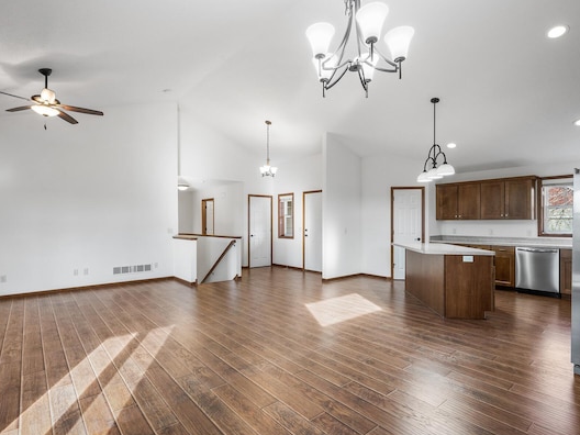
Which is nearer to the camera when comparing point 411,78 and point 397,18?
point 397,18

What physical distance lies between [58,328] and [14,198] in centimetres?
289

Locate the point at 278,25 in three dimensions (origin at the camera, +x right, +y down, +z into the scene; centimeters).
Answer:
(-16, -243, 412)

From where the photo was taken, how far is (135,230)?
648cm

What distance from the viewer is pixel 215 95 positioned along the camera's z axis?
630 cm

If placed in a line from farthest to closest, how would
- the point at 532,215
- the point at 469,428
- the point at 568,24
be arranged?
the point at 532,215 > the point at 568,24 > the point at 469,428

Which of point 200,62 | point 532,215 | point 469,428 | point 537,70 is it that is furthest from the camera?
point 532,215

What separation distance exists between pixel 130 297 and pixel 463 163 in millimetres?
6824

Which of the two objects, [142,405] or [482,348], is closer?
[142,405]

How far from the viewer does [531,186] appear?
6127 mm

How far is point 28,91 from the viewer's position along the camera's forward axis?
4163 millimetres

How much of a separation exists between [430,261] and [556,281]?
2531 mm

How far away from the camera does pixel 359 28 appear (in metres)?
2.32

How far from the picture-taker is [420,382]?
2.62 m

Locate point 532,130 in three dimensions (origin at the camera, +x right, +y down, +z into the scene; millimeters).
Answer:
(3724, -1346, 5223)

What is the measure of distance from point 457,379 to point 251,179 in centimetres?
703

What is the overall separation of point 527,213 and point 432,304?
2.91 m

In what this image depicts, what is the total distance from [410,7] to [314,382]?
3.73m

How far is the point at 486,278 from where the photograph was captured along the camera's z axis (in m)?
4.43

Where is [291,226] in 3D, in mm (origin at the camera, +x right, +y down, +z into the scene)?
(20, 266, 8999)

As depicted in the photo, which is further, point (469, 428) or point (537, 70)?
point (537, 70)

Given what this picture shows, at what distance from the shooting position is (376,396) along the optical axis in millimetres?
2405

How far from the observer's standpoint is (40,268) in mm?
5390
